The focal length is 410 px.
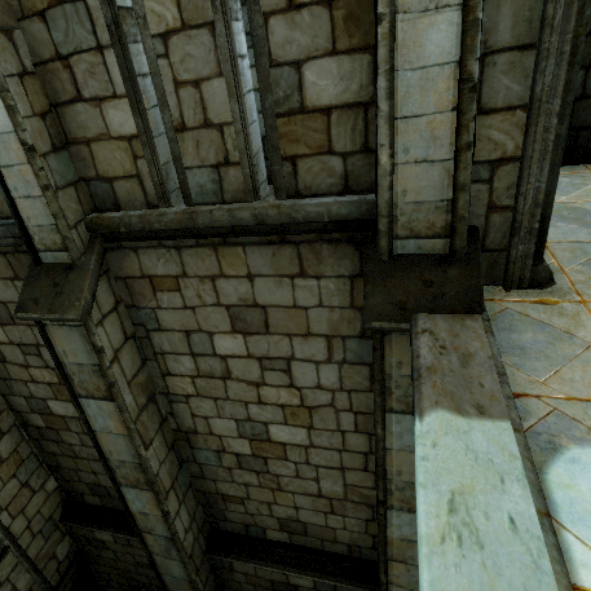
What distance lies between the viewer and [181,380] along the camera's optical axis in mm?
5441

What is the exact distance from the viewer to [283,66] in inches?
129

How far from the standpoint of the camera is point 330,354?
4.66m

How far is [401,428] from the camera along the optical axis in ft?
13.1

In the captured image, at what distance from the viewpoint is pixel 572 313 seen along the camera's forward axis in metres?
3.25

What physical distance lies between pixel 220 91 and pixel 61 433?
632 centimetres

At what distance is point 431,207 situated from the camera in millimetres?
3247

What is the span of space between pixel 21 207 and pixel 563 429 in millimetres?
4851

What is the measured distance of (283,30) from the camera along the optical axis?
3.15 meters

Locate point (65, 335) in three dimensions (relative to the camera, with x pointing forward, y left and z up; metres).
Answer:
(4.47, 2.61, -0.46)

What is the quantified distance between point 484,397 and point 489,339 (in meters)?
0.58

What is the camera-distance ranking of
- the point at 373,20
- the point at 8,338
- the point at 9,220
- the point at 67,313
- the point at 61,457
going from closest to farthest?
the point at 373,20 < the point at 67,313 < the point at 9,220 < the point at 8,338 < the point at 61,457

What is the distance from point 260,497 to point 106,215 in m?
4.82

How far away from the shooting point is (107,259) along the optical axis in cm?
460

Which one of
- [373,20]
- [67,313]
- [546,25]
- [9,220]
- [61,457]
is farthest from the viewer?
[61,457]

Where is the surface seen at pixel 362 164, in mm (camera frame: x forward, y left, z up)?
(3576, -560, 1111)

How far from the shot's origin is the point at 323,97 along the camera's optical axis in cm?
334

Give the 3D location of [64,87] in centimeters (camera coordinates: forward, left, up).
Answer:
(370, 218, 196)

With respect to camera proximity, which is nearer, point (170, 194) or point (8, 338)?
point (170, 194)

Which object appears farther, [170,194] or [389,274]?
[170,194]

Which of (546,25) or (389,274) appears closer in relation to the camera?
(546,25)

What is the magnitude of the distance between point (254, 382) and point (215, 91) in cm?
330

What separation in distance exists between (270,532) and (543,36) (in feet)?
23.9
